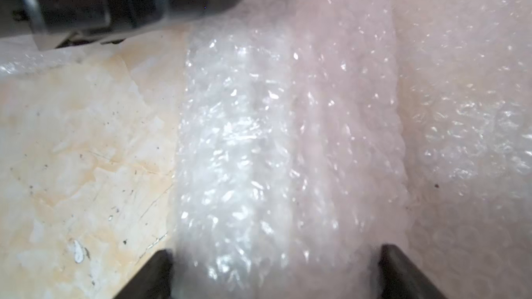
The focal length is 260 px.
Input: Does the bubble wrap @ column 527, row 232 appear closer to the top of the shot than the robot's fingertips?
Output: yes
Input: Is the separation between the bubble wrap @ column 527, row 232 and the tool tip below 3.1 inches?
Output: no
